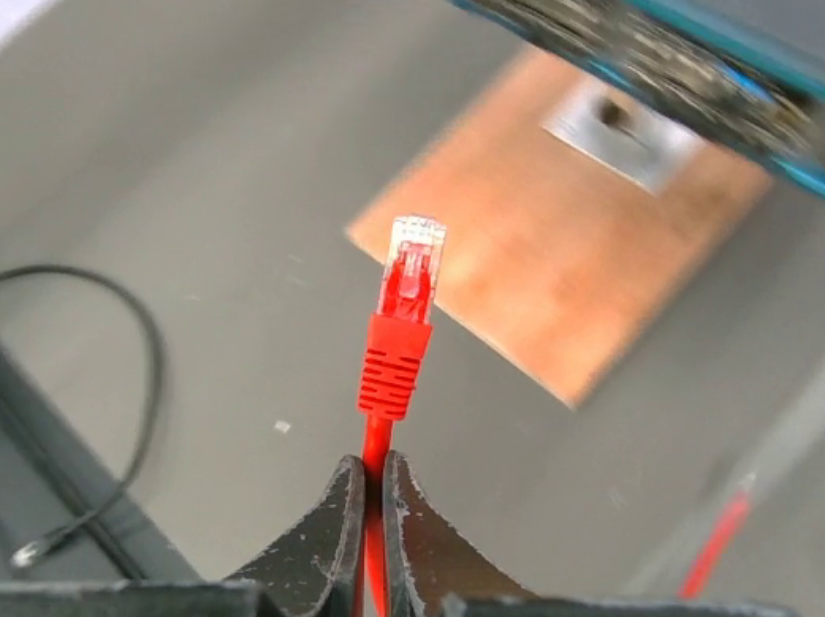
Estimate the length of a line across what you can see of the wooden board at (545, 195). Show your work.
True size ≈ 22.8 cm
Opposite edges: (457, 121), (668, 299)
Size in the image = √((668 - 457)² + (299 - 121)²) = 276 px
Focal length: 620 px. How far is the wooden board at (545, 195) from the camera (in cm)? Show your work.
Depth = focal length × true size / size in the image = 620 × 22.8 / 276 = 51.2 cm
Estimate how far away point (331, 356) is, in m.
0.485
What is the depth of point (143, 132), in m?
0.587
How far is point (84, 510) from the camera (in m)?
0.478
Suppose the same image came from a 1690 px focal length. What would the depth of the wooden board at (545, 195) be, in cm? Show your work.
Depth = focal length × true size / size in the image = 1690 × 22.8 / 276 = 139.6 cm
